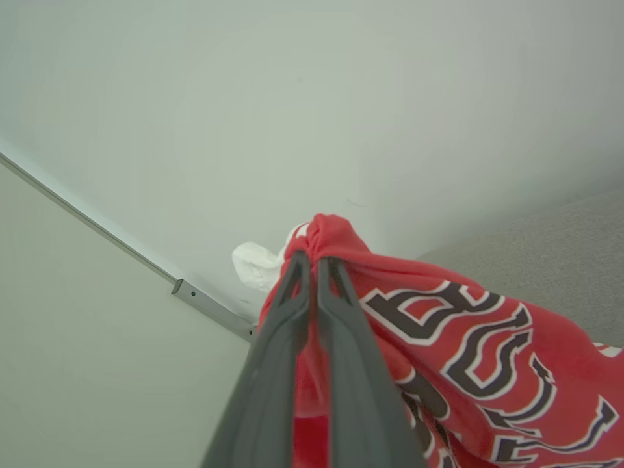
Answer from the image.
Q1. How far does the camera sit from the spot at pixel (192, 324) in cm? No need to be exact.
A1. approximately 74 centimeters

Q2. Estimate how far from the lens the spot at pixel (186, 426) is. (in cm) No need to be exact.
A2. approximately 66 centimeters

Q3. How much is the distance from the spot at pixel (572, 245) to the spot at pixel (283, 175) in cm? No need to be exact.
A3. approximately 42 centimeters

